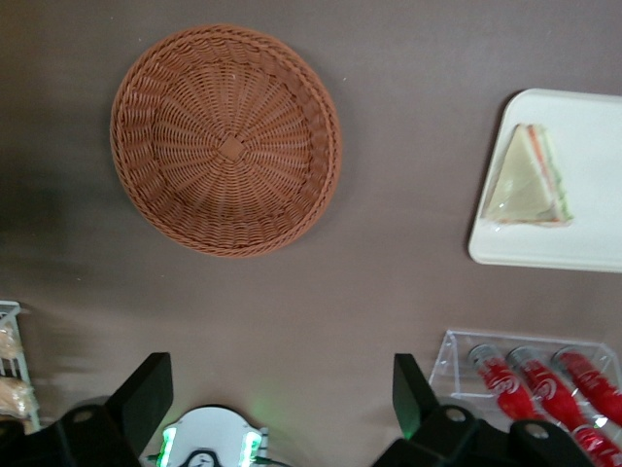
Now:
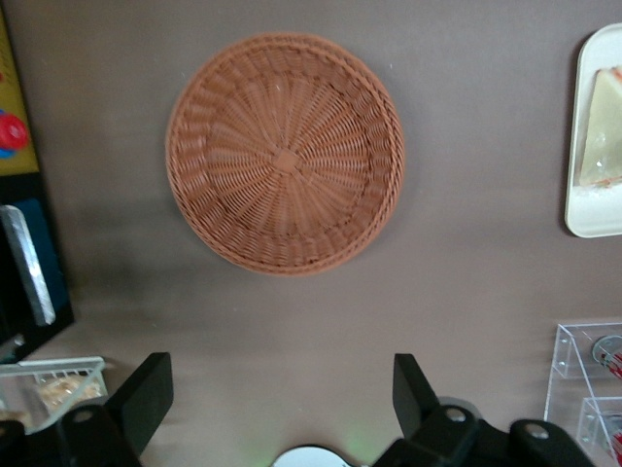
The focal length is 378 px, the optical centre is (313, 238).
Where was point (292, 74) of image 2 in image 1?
[249, 67]
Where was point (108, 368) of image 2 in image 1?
[23, 313]
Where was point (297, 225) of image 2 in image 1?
[234, 209]
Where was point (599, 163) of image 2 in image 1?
[501, 205]
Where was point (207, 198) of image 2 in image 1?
[148, 169]
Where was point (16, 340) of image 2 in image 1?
out of view
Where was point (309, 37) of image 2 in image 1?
[270, 39]
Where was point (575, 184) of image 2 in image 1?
[482, 216]
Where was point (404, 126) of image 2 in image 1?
[347, 138]
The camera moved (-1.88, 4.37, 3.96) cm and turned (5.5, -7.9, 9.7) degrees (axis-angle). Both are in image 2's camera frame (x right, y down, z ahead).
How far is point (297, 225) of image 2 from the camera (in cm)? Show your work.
Same point in image 1: (234, 209)
Lens distortion: small
Corrected for the turn = (234, 209) rotated by (-5.5, 7.9, -9.7) degrees = (286, 255)
Shift in y = 255 − 225 = 30 px
Pixels from centre = 255 − 238 = 17 px
Depth = (focal length × move down − pixels from centre × move ahead) ÷ shift = (378 × 4.37 − 17 × 3.96) ÷ 30 = (1651.86 − 67.32) ÷ 30 = 1584.54 ÷ 30 = 52.8 cm
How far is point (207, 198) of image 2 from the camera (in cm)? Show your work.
Same point in image 1: (148, 169)
Lens distortion: small
Corrected for the turn = (148, 169) rotated by (-5.5, 7.9, -9.7) degrees = (202, 231)
Shift in y = 231 − 198 = 33 px
Pixels from centre = 231 − 238 = -7 px
Depth = (focal length × move down − pixels from centre × move ahead) ÷ shift = (378 × 4.37 − (-7) × 3.96) ÷ 33 = (1651.86 − (-27.72)) ÷ 33 = 1679.58 ÷ 33 = 50.9 cm
